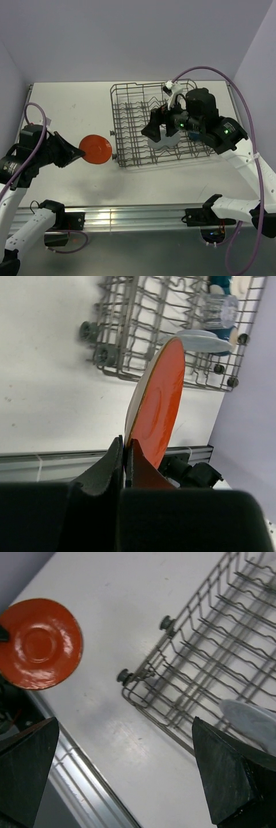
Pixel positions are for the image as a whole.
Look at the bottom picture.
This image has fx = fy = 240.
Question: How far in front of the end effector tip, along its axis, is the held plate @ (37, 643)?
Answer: 168 mm

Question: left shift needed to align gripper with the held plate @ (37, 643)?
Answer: yes

